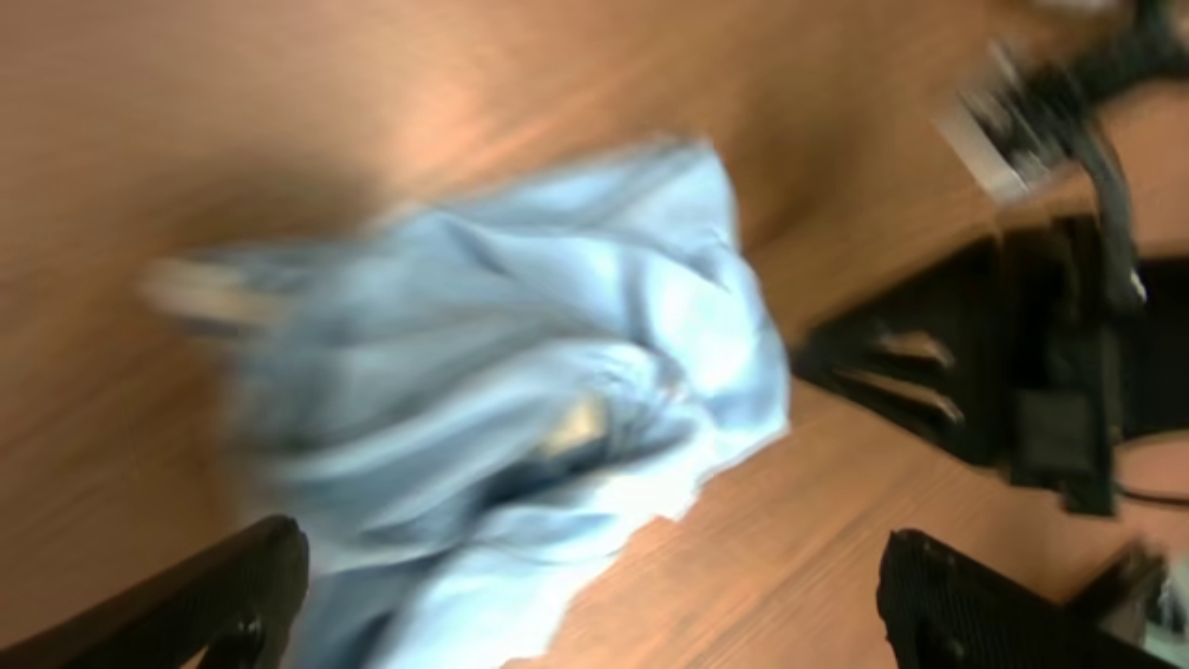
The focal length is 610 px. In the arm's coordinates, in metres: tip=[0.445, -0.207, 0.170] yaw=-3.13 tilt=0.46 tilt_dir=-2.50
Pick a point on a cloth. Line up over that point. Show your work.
Cloth: pixel (509, 374)
Spot straight below the gripper: (448, 355)
Gap right in the image ≈ 0.023 m
Gap up in the image ≈ -0.008 m
Image right, in the arm's axes = (cos(yaw), sin(yaw)) = (cos(-3.13), sin(-3.13)) = (-1.000, -0.012)
Image up, in the arm's axes = (-sin(yaw), cos(yaw)) = (0.012, -1.000)
Move = gap right × image right + gap up × image up = 0.023 × (-1.000, -0.012) + (-0.008) × (0.012, -1.000) = (-0.023, 0.008) m
Target = tip + move = (0.445, -0.207) + (-0.023, 0.008) = (0.422, -0.199) m
Length of the move = √((-0.023)² + 0.008²) = 0.024 m
Lined up to begin with (within 0.02 m)? 0.024 ≥ 0.02, so no
